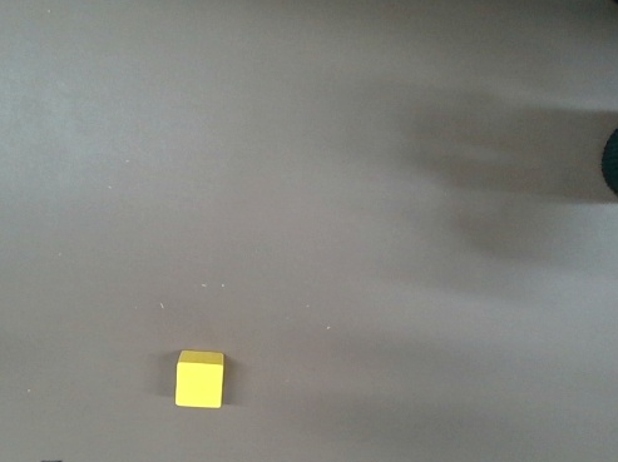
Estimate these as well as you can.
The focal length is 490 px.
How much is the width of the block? 1.9 inches
